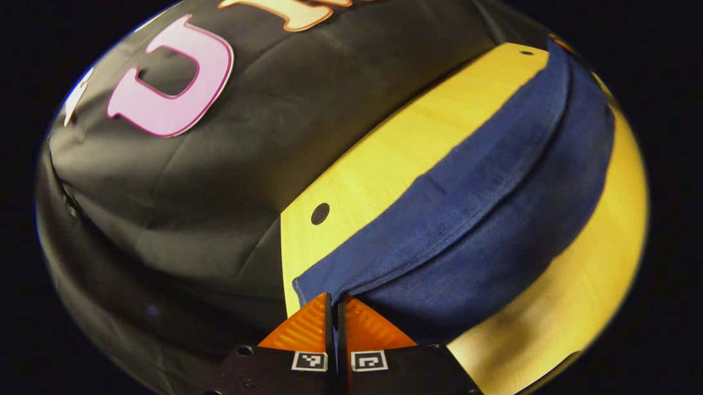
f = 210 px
further back: the yellow wooden table seen at [391, 163] or pixel [257, 251] ... Pixel [257, 251]
further back: pixel [413, 173] or pixel [455, 84] ... Pixel [455, 84]
further back: pixel [188, 173] or pixel [350, 148] ... Pixel [350, 148]
